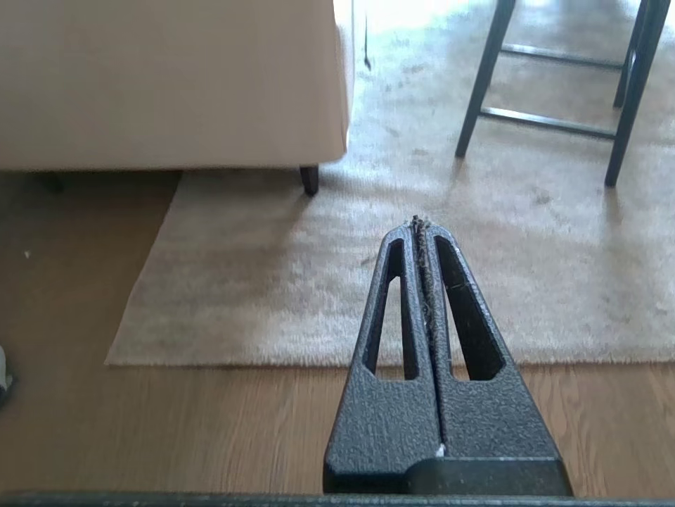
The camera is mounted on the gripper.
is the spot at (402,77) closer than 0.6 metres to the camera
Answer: no
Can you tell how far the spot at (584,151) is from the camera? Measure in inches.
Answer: about 44 inches
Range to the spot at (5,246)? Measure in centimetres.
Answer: about 109 centimetres
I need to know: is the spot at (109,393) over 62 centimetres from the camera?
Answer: yes
